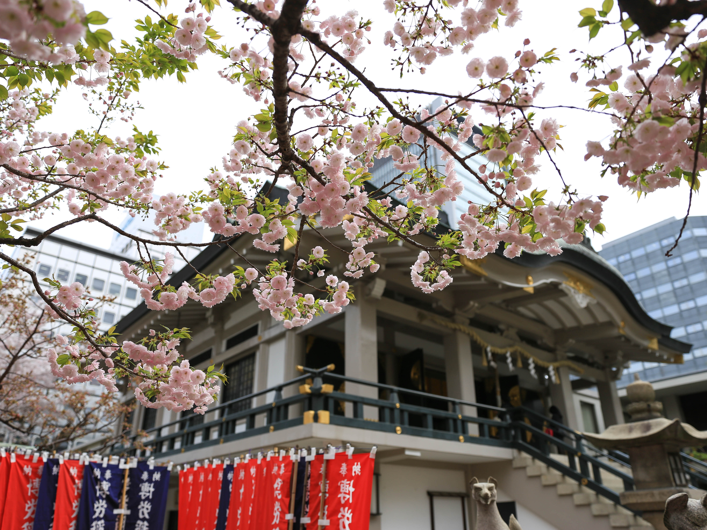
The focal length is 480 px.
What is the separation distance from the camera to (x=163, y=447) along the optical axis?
42.6ft

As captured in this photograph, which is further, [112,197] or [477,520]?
[477,520]

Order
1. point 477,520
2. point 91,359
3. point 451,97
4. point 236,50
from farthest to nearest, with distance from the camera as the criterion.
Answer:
point 477,520
point 91,359
point 236,50
point 451,97

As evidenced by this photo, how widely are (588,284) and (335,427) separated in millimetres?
7101

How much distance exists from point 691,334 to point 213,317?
5471 centimetres

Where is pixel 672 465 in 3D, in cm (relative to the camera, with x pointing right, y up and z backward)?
(465, -292, -697)

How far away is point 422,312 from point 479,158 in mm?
6817

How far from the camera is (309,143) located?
3.55 m

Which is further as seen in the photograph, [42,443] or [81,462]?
[42,443]

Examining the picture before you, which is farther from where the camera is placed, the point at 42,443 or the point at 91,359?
the point at 42,443

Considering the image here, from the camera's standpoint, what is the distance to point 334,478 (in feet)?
18.7

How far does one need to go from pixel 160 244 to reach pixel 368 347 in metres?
5.62

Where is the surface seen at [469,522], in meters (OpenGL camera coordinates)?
(2.27, -5.02, -9.34)

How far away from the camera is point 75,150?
13.0ft

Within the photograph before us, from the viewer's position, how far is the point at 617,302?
11773 millimetres

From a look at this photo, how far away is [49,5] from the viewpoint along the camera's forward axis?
1.54 meters

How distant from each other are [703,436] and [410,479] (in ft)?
15.4

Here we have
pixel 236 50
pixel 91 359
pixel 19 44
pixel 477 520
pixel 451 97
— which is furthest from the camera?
pixel 477 520

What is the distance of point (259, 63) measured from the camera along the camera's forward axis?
315 cm

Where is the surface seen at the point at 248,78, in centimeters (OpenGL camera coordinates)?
(-65, 116, -296)

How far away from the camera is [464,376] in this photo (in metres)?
10.1

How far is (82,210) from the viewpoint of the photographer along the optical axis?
4.56m

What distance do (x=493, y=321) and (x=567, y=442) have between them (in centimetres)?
392
